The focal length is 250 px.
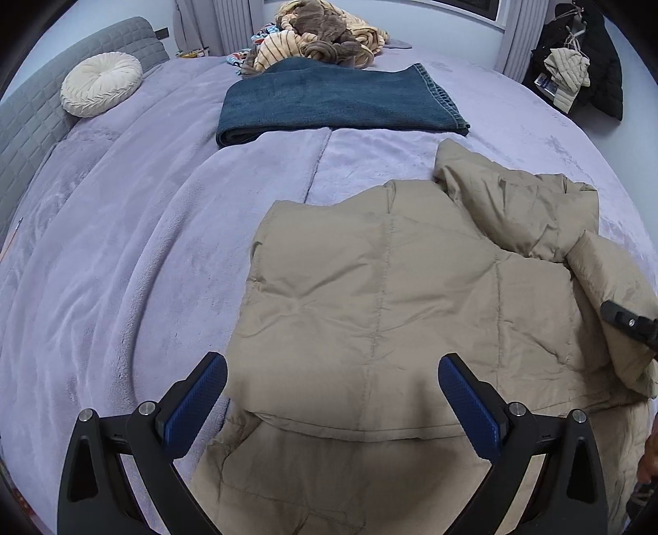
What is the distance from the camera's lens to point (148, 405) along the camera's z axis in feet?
0.204

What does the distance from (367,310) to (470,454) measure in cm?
13.0

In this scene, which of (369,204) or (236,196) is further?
(236,196)

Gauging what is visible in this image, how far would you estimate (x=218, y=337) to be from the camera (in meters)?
0.186

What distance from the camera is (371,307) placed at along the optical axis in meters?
0.170

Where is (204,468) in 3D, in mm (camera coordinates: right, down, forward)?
(-93, 137, 131)

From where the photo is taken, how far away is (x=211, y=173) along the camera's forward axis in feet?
0.904

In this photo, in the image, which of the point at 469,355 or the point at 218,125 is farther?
the point at 218,125

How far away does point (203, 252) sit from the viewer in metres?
0.222

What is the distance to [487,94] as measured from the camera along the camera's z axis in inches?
19.92

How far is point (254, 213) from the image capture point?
249mm

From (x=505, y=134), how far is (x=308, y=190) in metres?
0.459

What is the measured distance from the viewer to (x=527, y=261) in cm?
18.3

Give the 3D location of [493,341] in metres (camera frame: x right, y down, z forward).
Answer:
(0.117, 0.044, 0.154)

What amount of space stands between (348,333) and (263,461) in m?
0.108

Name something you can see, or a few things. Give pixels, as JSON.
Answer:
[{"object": "round cream cushion", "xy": [101, 84]}, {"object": "grey headboard", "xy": [29, 119]}]

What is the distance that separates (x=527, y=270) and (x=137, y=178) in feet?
1.652
